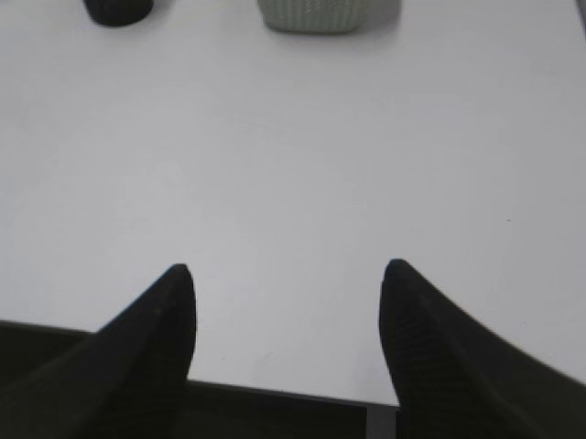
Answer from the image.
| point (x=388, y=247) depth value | 369 mm |
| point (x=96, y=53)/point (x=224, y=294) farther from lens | Point (x=96, y=53) |
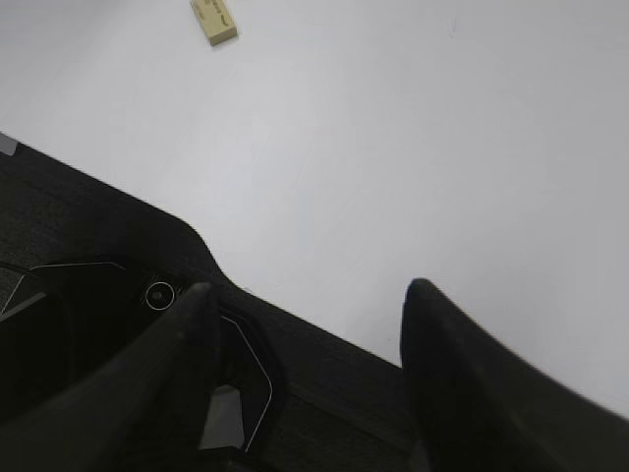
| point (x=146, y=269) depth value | 958 mm |
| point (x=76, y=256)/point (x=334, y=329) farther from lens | Point (x=76, y=256) |
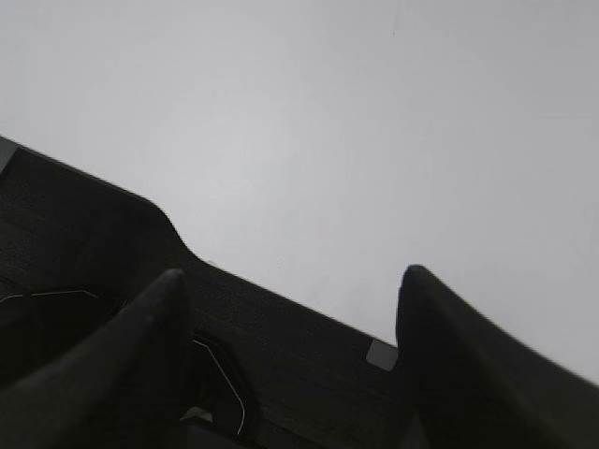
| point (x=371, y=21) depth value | 367 mm |
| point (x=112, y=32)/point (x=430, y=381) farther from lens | Point (x=112, y=32) |
